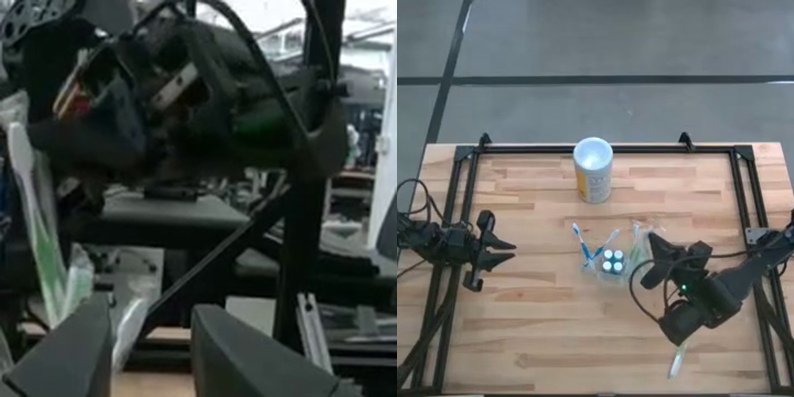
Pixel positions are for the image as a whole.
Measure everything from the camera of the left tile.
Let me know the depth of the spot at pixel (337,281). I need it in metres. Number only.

0.885

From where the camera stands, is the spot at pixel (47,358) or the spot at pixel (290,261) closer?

spot at pixel (47,358)

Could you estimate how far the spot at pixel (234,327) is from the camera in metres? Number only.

0.096

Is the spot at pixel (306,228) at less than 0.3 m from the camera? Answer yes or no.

No

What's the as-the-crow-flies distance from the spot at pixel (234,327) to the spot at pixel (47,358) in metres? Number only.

0.030

